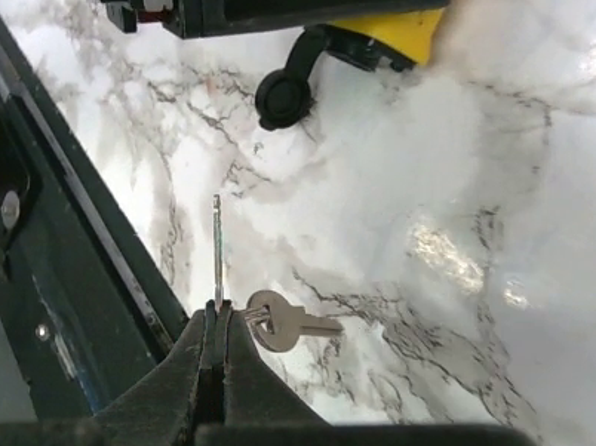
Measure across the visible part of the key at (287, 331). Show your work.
True size ≈ 1.3 cm
Endpoints: (278, 351), (299, 307)
Size in the image = sqrt((299 - 278)^2 + (351 - 307)^2) = 49 px
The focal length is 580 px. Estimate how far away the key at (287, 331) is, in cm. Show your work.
Depth = focal length * true size / size in the image = 580 * 1.3 / 49 = 15.4 cm
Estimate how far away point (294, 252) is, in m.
0.235
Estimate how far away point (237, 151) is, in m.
0.263
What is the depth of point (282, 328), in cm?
15.7
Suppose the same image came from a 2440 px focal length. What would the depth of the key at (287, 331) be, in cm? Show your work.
Depth = focal length * true size / size in the image = 2440 * 1.3 / 49 = 64.7 cm
